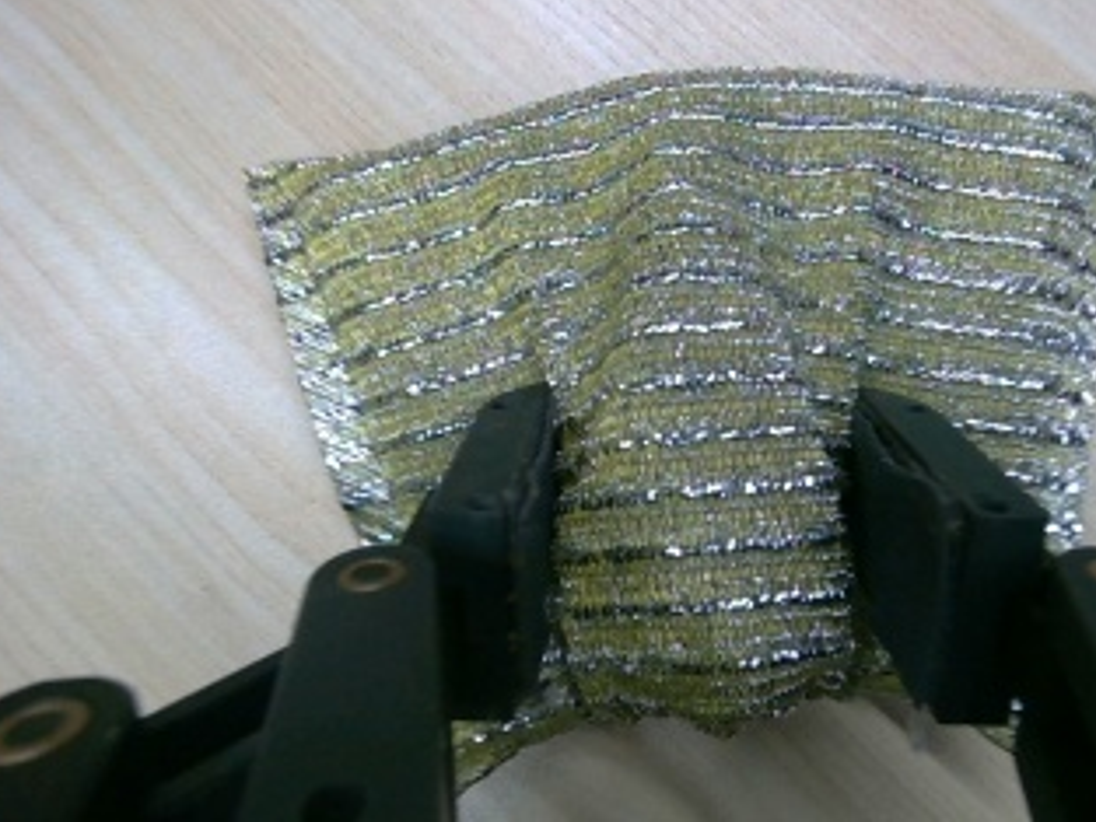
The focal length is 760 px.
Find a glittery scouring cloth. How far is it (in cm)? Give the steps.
Position in the image: (712, 246)
Edges: (661, 75), (810, 694)
Size in the image = √((810 - 661)² + (694 - 75)²) = 637 px
Actual size ≈ 8.1 cm
Depth = focal length · actual size / size in the image = 760 · 8.1 / 637 = 9.7 cm
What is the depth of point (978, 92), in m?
0.118
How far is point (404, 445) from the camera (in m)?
0.099
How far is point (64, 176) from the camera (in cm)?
12.6
